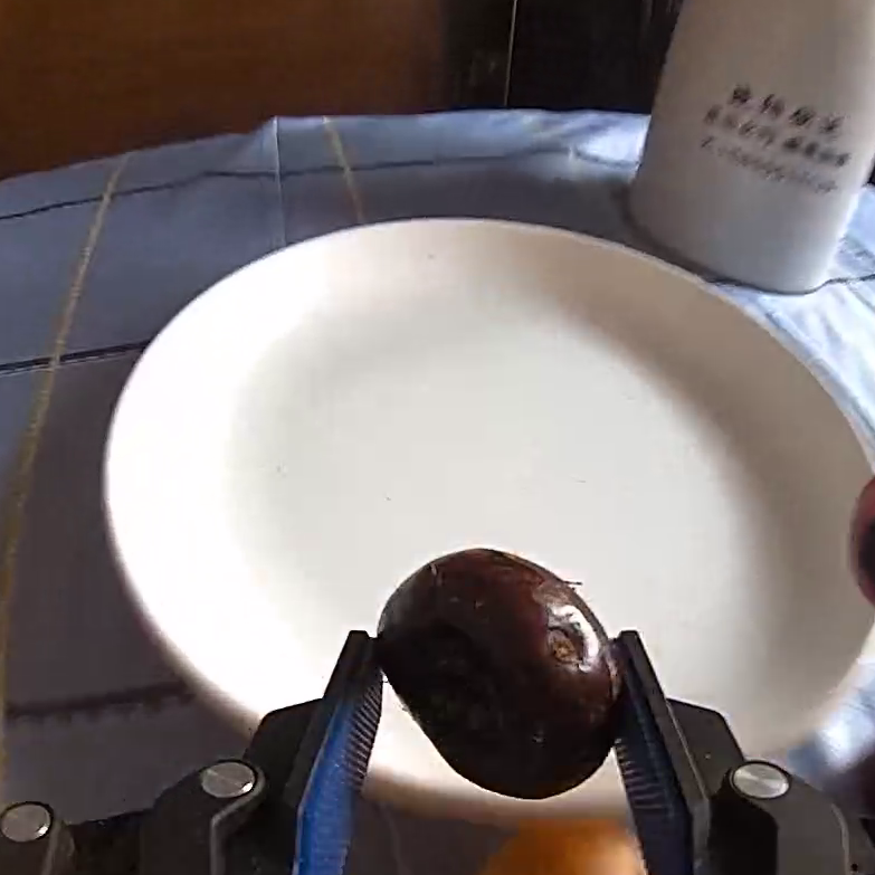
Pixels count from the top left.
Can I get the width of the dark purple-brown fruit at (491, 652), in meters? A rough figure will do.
0.03 m.
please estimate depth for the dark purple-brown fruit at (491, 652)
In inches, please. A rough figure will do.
4 in.
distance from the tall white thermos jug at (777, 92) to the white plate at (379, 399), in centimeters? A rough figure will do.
26 cm.
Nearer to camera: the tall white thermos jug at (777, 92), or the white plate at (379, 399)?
The white plate.
